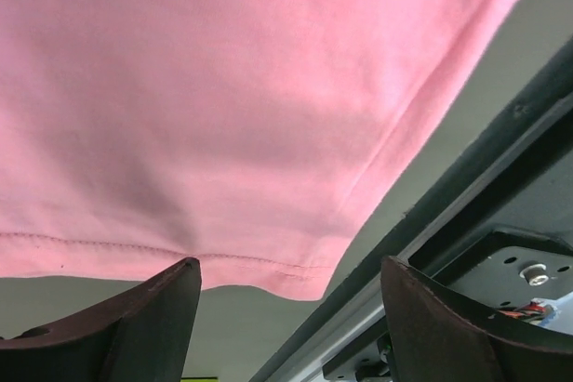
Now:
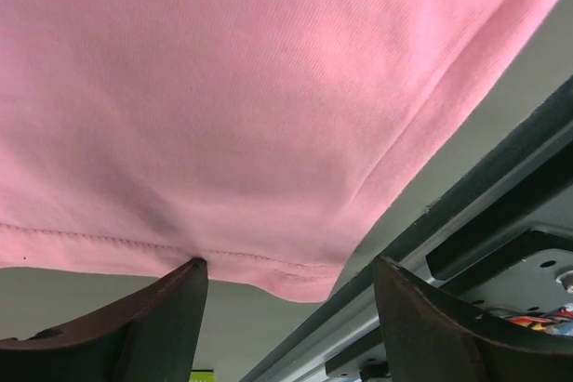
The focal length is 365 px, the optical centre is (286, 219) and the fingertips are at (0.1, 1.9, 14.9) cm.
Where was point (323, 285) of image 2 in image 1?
[318, 285]
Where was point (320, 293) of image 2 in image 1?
[316, 291]
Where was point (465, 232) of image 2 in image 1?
[440, 236]
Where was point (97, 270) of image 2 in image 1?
[122, 276]
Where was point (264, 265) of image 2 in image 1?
[266, 267]
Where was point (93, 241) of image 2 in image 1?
[122, 249]
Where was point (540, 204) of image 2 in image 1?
[498, 209]
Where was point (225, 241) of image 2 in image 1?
[232, 245]
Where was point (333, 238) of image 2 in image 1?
[327, 241]
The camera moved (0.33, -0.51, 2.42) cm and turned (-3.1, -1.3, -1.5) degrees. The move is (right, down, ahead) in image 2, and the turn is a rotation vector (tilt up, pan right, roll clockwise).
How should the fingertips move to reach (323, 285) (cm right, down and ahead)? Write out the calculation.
Match in image 1: (318, 285)
Lens distortion: small
Without the rotation = (318, 285) rotated by (3.1, 1.3, 1.5) degrees = (325, 266)
Disparity in y = 266 - 285 = -19 px
Pixels from centre = 266 - 219 = 47 px
Depth = (focal length * move down - pixels from centre * move ahead) / disparity = (365 * (-0.51) - 47 * 2.42) / (-19) = (-186.15 - 113.74) / (-19) = -299.89 / (-19) = 15.8 cm
Right of the camera = (x - centre x) * depth / focal length = (323 - 286) * 15.8 / 365 = 1.6 cm
Down from the camera = (y - centre y) * depth / focal length = (285 - 219) * 15.8 / 365 = 2.9 cm
From the fingertips = (right, down, depth) - fingertips = (1.6, 2.9, 15.8) - (0.1, 1.9, 14.9) = (1.5, 1.0, 0.9) cm
If I closed now, would that point be between the fingertips? maybe
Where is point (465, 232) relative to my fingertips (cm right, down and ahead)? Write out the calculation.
Match in image 1: (440, 236)
Lens distortion: small
Without the rotation = (440, 236) rotated by (3.1, 1.3, 1.5) degrees = (449, 220)
Disparity in x = 449 - 465 = -16 px
Pixels from centre = 449 - 286 = 163 px
Depth = (focal length * move right - pixels from centre * move ahead) / disparity = (365 * 0.33 - 163 * 2.42) / (-16) = (120.45 - 394.46) / (-16) = -274.01 / (-16) = 17.1 cm
Right of the camera = (x - centre x) * depth / focal length = (465 - 286) * 17.1 / 365 = 8.4 cm
Down from the camera = (y - centre y) * depth / focal length = (232 - 219) * 17.1 / 365 = 0.6 cm
From the fingertips = (right, down, depth) - fingertips = (8.4, 0.6, 17.1) - (0.1, 1.9, 14.9) = (8.3, -1.3, 2.2) cm
If I closed now, would that point be between the fingertips? no
